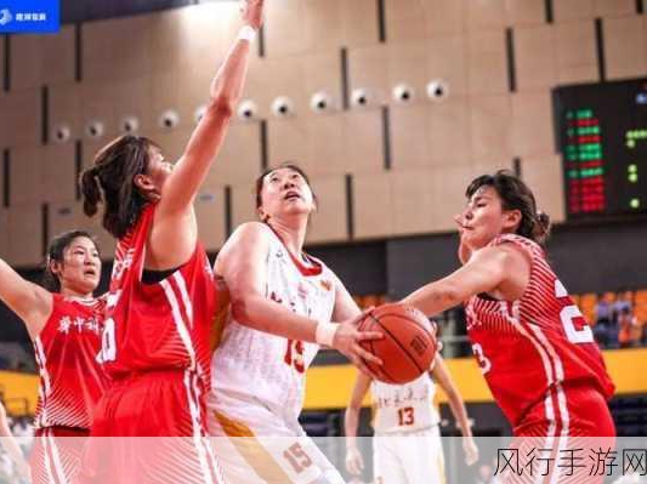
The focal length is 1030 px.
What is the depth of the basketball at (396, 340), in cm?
329.1
